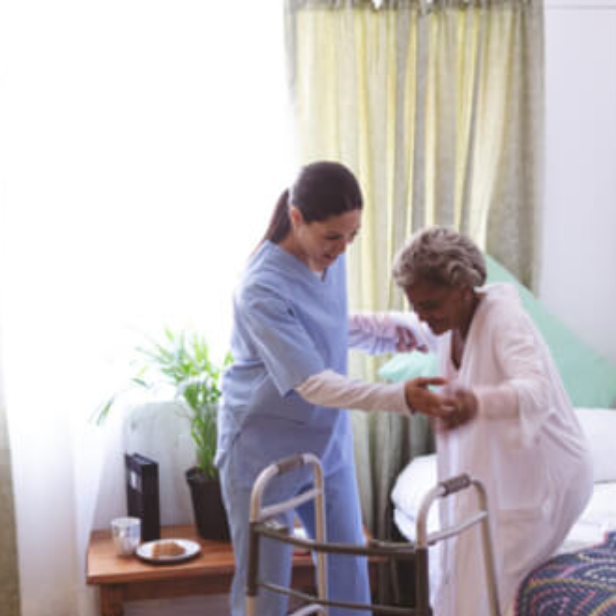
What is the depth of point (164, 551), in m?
3.395
